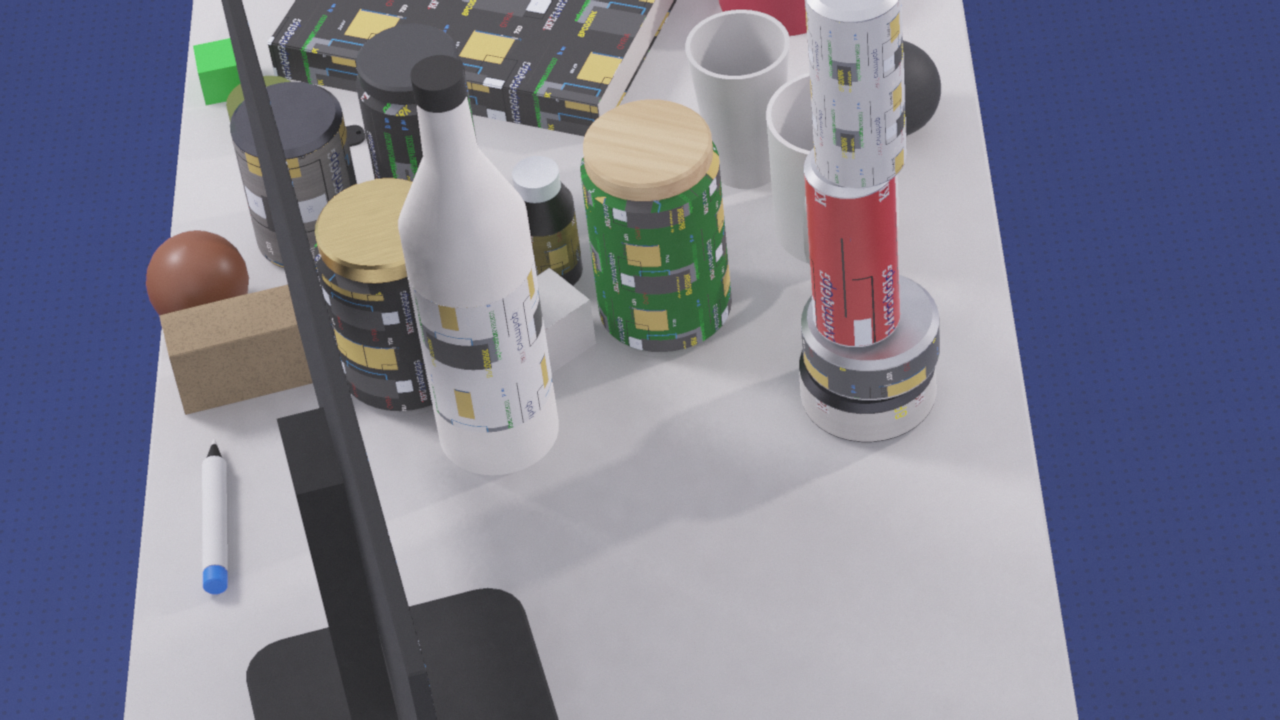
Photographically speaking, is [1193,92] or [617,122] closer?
[617,122]

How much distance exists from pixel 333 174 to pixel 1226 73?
5.140 feet

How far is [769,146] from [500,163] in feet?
0.723

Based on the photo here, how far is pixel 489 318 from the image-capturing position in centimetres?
186.9

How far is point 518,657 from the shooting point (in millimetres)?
1855

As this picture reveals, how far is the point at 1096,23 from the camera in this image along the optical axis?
135.69 inches

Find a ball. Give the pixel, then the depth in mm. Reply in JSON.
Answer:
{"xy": [195, 272], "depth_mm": 2029}

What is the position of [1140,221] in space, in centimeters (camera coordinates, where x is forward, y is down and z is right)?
(323.2, -14.2, 51.2)

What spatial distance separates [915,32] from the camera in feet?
7.285

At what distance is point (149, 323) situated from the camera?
10.669 ft

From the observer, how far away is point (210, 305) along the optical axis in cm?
201.4

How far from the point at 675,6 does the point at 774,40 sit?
0.193 m

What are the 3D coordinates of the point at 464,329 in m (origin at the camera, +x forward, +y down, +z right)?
(1.873, -0.018, -0.104)

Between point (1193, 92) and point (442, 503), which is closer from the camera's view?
point (442, 503)

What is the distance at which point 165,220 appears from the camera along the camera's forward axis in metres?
3.356

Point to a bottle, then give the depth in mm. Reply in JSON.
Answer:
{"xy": [549, 217], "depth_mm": 2027}

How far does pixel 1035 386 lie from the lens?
308.9cm

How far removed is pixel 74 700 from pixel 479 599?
113.1 cm
